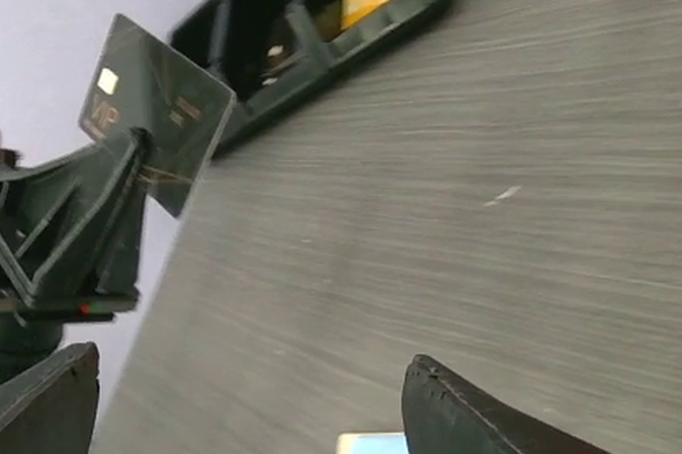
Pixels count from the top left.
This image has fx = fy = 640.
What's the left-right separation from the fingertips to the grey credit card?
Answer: left by 0.04 meters
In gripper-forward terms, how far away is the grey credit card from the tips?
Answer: 0.14 meters
